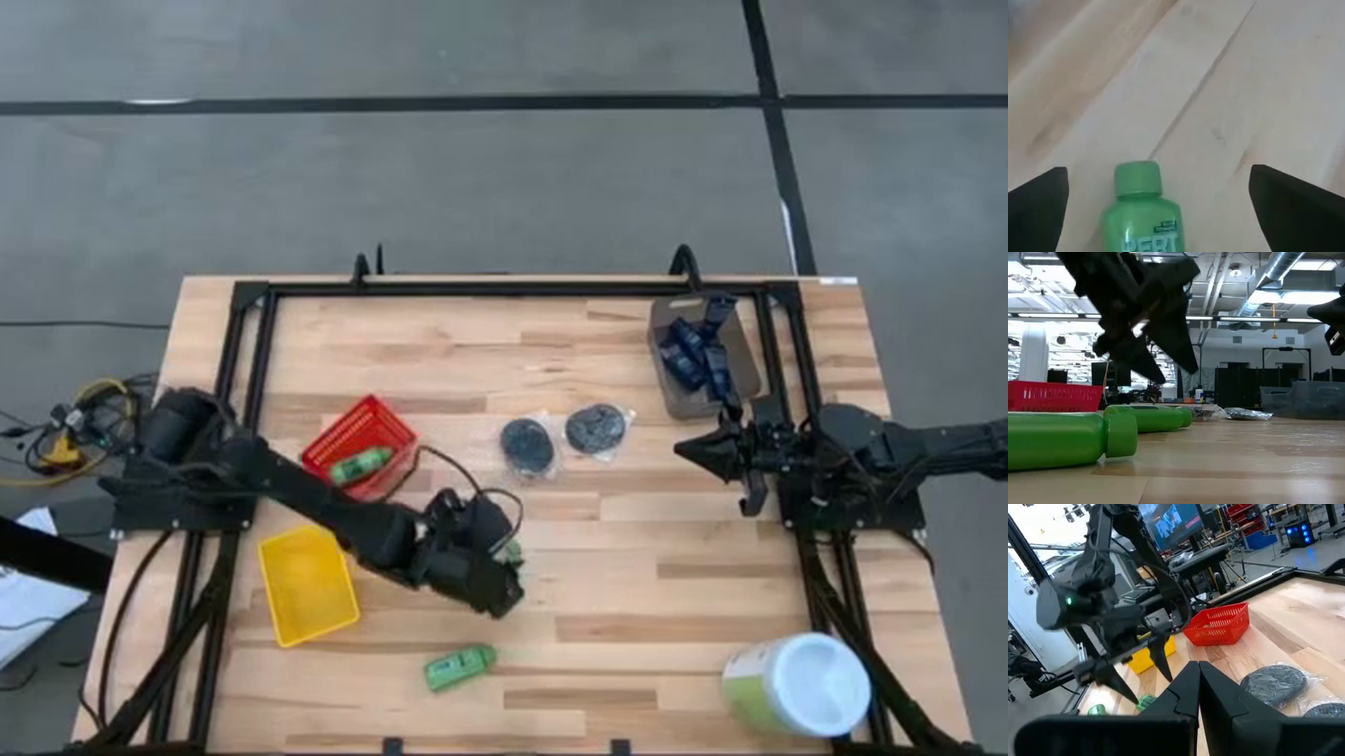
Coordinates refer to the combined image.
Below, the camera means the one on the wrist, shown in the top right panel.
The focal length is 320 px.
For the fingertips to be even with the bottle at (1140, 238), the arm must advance 2.0 cm.
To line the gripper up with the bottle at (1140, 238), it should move 0.7 cm left and 4.1 cm down.
